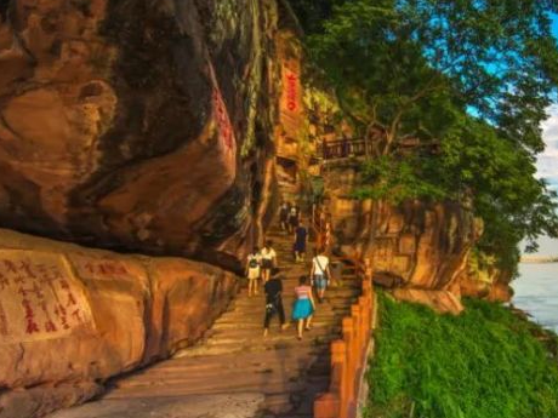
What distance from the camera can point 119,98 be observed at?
492 cm

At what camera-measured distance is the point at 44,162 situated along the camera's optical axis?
18.1 feet

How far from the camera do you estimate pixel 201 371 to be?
24.0 feet

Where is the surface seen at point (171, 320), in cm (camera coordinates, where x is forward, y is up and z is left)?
(818, -191, 163)

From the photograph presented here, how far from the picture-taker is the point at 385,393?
273 inches

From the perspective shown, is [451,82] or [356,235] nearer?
[451,82]

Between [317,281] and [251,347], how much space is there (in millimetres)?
2345

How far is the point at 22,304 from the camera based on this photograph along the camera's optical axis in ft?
20.0

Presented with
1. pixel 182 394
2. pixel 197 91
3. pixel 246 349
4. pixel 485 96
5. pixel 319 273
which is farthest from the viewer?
pixel 485 96

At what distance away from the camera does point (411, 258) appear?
44.7ft

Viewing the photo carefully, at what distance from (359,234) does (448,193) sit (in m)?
3.57

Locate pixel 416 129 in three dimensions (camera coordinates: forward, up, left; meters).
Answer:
(14.08, 2.71, -4.79)

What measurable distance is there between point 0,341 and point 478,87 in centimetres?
1168

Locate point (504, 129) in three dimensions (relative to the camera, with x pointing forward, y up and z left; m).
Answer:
(12.43, 2.53, -7.14)

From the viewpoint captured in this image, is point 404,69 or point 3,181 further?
point 404,69

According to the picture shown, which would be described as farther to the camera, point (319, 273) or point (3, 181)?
point (319, 273)

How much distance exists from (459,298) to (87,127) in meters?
14.3

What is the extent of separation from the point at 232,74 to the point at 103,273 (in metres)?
3.46

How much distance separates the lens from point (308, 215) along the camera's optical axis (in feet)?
60.8

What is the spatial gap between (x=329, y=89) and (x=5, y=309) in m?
14.6

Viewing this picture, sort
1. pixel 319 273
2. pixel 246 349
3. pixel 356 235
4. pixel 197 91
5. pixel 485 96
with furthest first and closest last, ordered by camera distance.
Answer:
pixel 356 235, pixel 485 96, pixel 319 273, pixel 246 349, pixel 197 91

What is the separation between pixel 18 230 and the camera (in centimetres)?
673

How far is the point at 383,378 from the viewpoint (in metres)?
7.23
